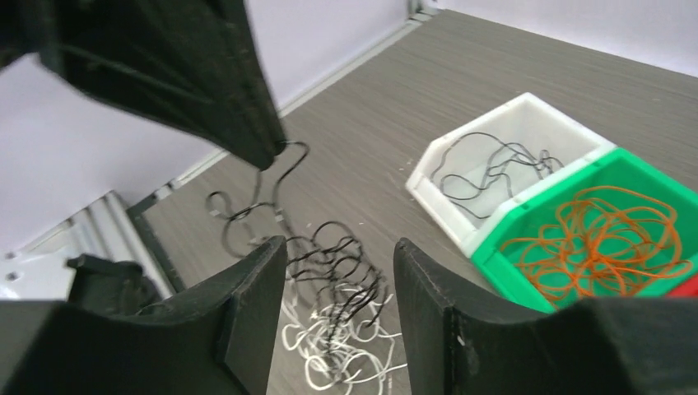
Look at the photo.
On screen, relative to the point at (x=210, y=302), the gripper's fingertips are higher.
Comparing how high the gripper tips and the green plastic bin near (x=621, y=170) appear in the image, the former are lower.
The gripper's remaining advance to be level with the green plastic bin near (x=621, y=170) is 6.5 inches.
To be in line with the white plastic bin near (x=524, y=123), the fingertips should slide 9.0 inches to the right.
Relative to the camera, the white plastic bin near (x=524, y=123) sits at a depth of 17.3 inches.
